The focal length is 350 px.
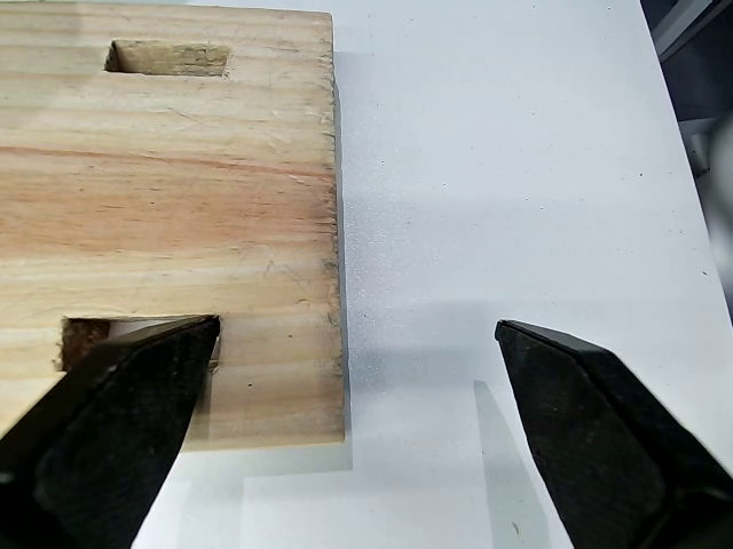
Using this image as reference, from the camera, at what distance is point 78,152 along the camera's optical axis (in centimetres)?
9.6

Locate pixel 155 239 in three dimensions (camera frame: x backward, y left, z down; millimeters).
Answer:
(-93, 56, -16)

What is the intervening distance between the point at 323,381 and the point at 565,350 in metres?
0.06

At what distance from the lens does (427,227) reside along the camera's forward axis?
0.456ft

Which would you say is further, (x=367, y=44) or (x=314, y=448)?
(x=367, y=44)

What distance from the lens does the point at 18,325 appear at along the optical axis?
8.5cm

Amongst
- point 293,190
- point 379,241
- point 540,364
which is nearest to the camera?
point 540,364

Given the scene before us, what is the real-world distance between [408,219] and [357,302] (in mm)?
41

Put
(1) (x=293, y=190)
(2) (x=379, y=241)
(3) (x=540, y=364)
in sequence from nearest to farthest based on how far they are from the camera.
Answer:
(3) (x=540, y=364) < (1) (x=293, y=190) < (2) (x=379, y=241)

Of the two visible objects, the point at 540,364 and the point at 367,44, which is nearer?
the point at 540,364

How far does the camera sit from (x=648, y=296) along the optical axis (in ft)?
0.47

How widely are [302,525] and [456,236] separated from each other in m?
0.11

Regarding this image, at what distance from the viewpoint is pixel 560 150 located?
15.8 centimetres

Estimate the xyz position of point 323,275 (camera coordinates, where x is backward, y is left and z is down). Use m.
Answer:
(-0.097, 0.012, -0.007)

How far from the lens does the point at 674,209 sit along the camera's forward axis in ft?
0.51

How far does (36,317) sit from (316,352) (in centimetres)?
6.9

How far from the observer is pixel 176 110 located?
103mm

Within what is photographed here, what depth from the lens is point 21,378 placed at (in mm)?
85

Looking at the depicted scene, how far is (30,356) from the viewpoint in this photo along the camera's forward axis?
3.31 inches

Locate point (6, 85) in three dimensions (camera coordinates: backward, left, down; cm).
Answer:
(-10.7, 11.5, -6.9)

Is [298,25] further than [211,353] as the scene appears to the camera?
Yes

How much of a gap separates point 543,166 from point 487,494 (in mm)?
135

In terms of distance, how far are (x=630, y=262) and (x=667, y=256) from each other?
1.9cm
